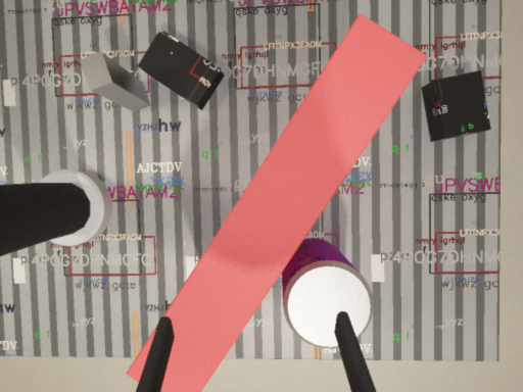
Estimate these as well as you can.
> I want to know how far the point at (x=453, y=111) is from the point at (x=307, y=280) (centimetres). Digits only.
23.5
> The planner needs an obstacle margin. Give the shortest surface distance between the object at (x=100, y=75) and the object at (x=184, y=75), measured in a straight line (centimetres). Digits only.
1.1
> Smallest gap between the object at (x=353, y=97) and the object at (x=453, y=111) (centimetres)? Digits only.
8.9
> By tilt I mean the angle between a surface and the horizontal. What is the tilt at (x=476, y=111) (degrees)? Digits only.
0
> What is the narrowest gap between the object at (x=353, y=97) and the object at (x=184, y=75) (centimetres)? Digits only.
10.8
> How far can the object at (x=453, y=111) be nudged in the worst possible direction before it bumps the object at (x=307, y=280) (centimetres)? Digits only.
16.0
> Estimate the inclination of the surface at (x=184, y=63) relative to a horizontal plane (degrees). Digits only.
0
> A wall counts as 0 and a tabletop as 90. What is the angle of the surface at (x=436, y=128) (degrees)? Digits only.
2
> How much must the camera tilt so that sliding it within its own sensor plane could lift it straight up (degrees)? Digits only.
86
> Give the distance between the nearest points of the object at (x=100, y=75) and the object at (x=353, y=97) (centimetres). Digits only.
16.4
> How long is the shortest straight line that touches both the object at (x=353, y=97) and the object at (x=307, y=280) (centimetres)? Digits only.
2.4
